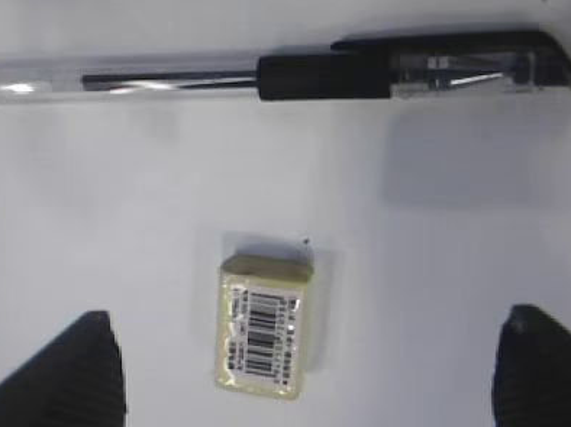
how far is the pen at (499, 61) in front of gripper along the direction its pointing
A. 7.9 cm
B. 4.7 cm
B
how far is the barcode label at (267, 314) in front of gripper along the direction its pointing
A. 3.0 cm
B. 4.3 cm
B
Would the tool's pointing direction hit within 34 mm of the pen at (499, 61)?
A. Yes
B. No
B
